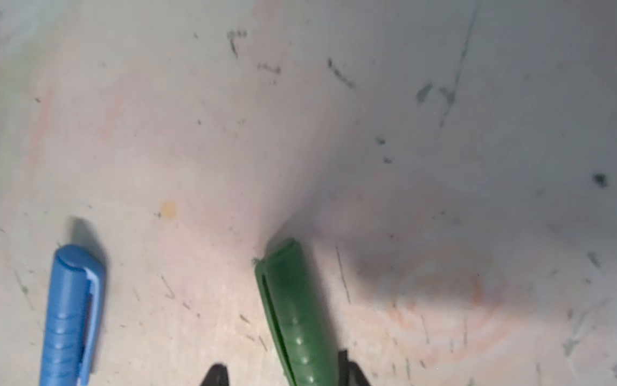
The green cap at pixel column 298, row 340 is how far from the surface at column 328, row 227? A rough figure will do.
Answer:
Roughly 3 centimeters in a straight line.
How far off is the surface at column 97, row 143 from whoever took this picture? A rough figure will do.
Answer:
Roughly 11 centimeters.
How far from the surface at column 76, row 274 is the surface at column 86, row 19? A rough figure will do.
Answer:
Just about 8 centimeters.
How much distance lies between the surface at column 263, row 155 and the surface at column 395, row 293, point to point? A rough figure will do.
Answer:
It comes to 5 centimeters.
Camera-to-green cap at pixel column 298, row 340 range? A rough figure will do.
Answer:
The depth is 11 centimeters.
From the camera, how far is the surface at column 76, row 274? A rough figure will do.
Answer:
I'd say 12 centimeters.
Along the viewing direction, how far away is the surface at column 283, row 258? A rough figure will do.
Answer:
About 11 centimeters from the camera.
